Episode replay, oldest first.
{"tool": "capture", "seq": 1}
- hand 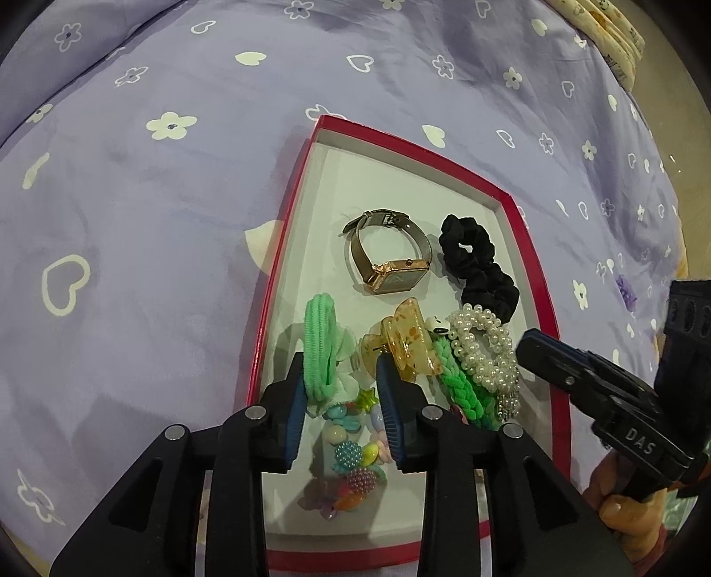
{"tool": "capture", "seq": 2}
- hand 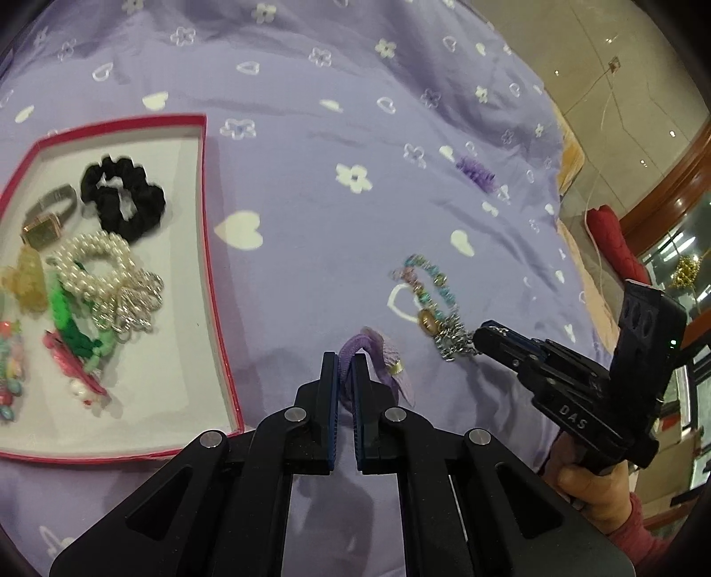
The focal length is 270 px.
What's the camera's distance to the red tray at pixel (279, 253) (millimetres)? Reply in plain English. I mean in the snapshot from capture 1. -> Along the camera's viewing axis, the red tray at pixel (279, 253) is 124 mm out.
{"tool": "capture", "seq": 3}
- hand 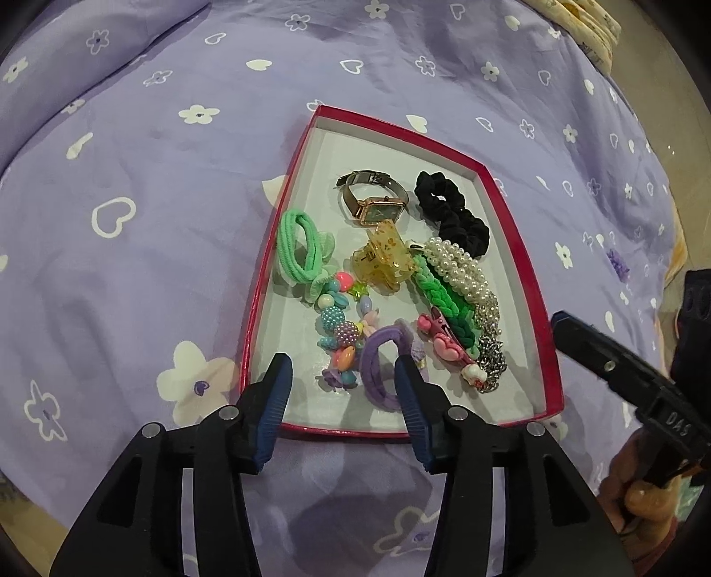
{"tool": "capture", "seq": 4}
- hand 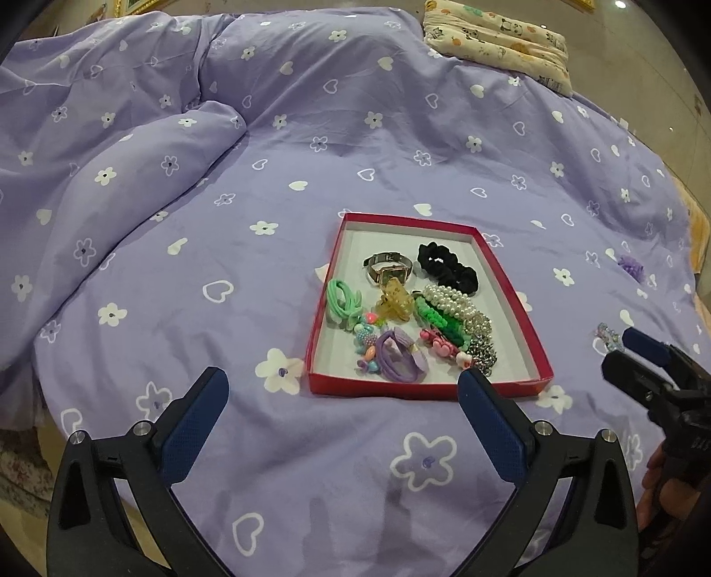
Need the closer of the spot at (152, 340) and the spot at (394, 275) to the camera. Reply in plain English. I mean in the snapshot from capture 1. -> Of the spot at (152, 340) and the spot at (394, 275), nearest the camera position is the spot at (152, 340).
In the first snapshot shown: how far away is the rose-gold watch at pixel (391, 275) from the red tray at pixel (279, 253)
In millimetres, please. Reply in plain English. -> The red tray at pixel (279, 253) and the rose-gold watch at pixel (391, 275) sit about 63 mm from each other.
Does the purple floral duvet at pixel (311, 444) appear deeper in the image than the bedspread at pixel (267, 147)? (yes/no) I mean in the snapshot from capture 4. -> no
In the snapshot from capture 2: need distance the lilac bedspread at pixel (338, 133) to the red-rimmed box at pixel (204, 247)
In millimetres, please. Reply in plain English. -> The segment joining the lilac bedspread at pixel (338, 133) and the red-rimmed box at pixel (204, 247) has a length of 242 mm.
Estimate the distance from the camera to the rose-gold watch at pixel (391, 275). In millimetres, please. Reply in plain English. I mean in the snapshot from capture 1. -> Looking through the camera, the rose-gold watch at pixel (391, 275) is about 152 mm away.
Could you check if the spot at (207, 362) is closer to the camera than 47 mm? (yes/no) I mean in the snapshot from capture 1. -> no
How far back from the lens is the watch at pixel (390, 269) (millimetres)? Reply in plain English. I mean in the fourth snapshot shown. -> The watch at pixel (390, 269) appears at a camera distance of 306 mm.
